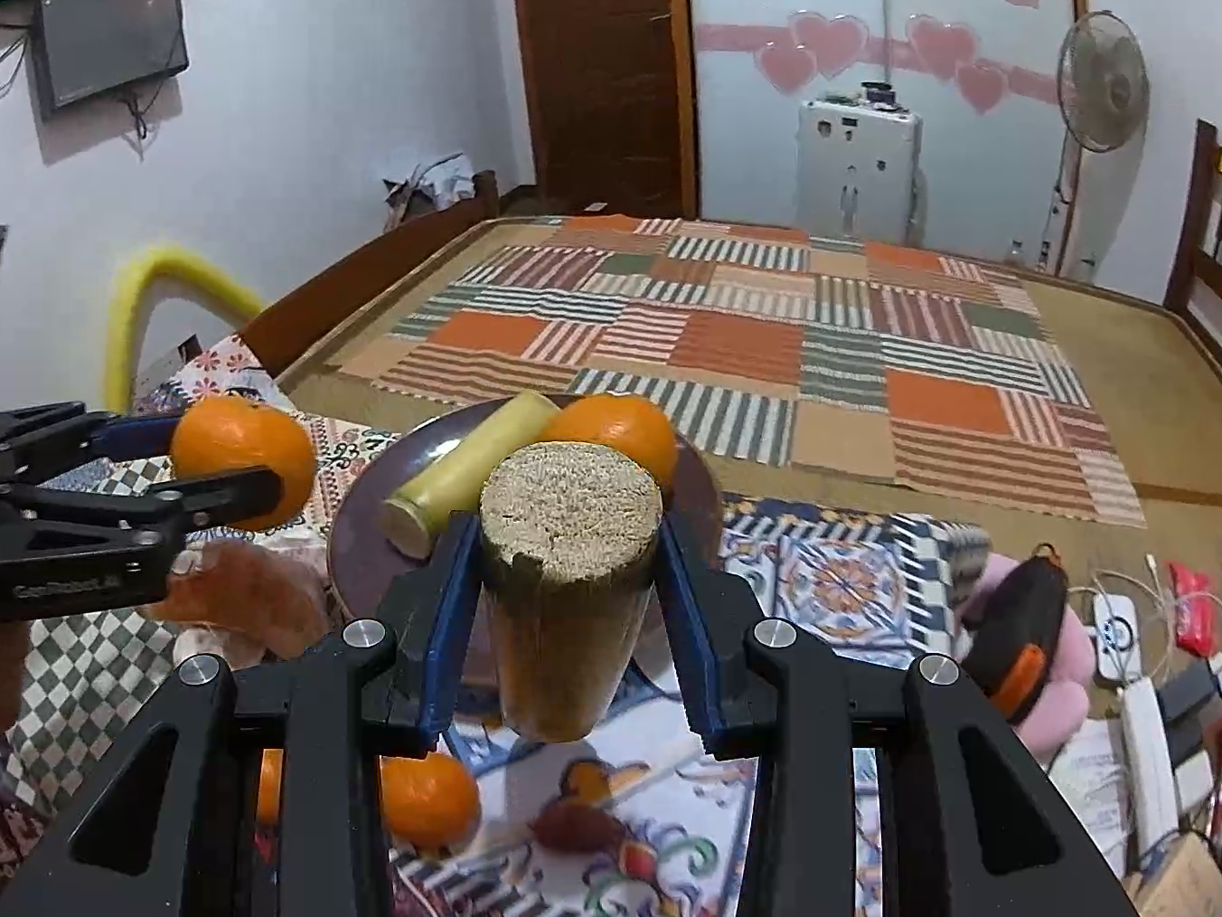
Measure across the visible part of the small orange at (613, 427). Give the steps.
True size ~ 5.8 cm
Endpoints: (565, 408), (678, 453)
Size in pixels = sqrt((678 - 565)**2 + (453 - 408)**2) = 122 px
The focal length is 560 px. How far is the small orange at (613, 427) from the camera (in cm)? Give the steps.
Depth = focal length * true size / size in pixels = 560 * 5.8 / 122 = 26.6 cm
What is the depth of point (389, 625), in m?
0.081
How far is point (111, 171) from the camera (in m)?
0.915
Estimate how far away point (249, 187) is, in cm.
133.1
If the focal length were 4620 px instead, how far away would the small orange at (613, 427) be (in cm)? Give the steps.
Depth = focal length * true size / size in pixels = 4620 * 5.8 / 122 = 219.6 cm
